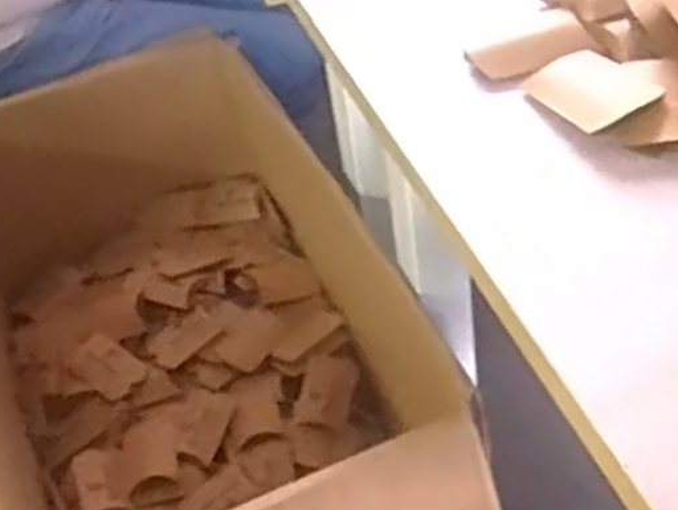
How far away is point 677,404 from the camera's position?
0.477 meters

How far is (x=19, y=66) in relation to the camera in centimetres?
130.6

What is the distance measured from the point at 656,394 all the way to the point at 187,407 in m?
0.776

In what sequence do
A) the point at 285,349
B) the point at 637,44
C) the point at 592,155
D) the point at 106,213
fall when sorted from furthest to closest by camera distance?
the point at 106,213 → the point at 285,349 → the point at 637,44 → the point at 592,155

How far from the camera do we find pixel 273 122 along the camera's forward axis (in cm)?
133.4

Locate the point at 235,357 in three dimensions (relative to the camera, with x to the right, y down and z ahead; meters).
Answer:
(-0.119, 0.118, 1.224)

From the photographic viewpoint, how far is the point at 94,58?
4.304 feet

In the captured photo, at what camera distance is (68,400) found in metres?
1.235

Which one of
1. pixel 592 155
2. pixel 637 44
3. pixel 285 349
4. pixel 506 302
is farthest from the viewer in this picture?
pixel 285 349

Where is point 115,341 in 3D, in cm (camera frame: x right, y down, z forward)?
(-26.2, 10.2, 127.0)

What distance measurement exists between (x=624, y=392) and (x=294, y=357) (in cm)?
76.6

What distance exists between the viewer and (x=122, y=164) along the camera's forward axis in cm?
132.8

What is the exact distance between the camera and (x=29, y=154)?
4.177 feet

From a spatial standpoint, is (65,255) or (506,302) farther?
(65,255)

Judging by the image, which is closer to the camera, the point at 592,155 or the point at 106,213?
the point at 592,155

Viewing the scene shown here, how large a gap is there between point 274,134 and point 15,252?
1.150 ft

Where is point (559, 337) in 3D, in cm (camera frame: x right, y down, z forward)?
(10.9, 4.1, 50.9)

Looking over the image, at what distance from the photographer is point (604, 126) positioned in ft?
1.970

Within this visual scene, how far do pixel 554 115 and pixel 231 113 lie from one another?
75.7 centimetres

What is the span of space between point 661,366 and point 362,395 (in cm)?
70.4

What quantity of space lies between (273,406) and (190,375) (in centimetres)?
10.2

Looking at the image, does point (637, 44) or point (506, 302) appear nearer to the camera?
point (506, 302)

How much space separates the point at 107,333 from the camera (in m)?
1.273
